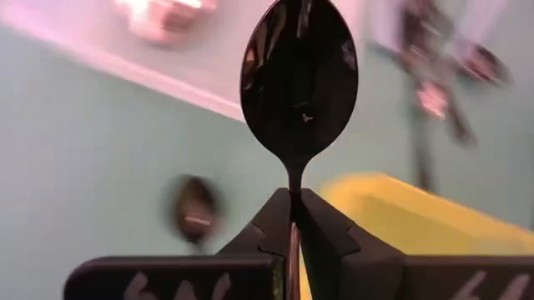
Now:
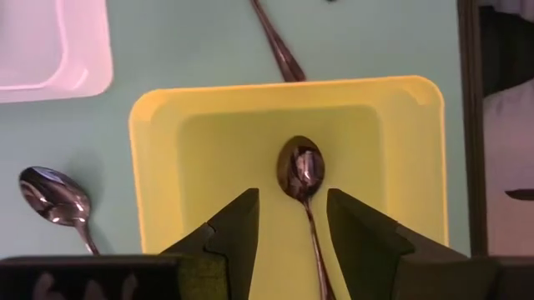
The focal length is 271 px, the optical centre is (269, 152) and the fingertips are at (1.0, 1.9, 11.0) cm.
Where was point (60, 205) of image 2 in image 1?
[194, 215]
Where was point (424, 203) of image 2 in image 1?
out of view
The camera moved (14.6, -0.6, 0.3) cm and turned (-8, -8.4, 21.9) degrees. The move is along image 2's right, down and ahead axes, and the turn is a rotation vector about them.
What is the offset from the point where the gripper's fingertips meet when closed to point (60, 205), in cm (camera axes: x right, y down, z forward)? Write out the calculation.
In image 1: (194, 215)
Lens distortion: small
Without the rotation = (194, 215) rotated by (8, 8.4, -21.9) degrees = (256, 191)
Disparity in x = 256 - 60 = 196 px
Pixels from centre = 256 - 269 = -13 px
Depth = (focal length · move right - pixels from centre · move ahead) / disparity = (271 · 14.6 - (-13) · 0.3) / 196 = (3956.6 - (-3.9)) / 196 = 3960.5 / 196 = 20.2 cm
Right of the camera ≈ -15.8 cm
Down from the camera ≈ 4.0 cm
From the fingertips = (right, down, depth) - fingertips = (-15.8, 4.0, 20.2) - (1.0, 1.9, 11.0) = (-16.8, 2.1, 9.2) cm
Would the fingertips close on that exact spot? no
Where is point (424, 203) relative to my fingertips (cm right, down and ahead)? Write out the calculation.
In image 1: out of view, so can't triangulate
Depth ≈ 19.0 cm
Right of the camera = (x - centre x) · depth / focal length = (424 - 269) · 19.0 / 271 = 10.9 cm
Down from the camera = (y - centre y) · depth / focal length = (203 - 152) · 19.0 / 271 = 3.6 cm
From the fingertips = (right, down, depth) - fingertips = (10.9, 3.6, 19.0) - (1.0, 1.9, 11.0) = (9.9, 1.7, 8.0) cm
Would the fingertips close on that exact spot? no
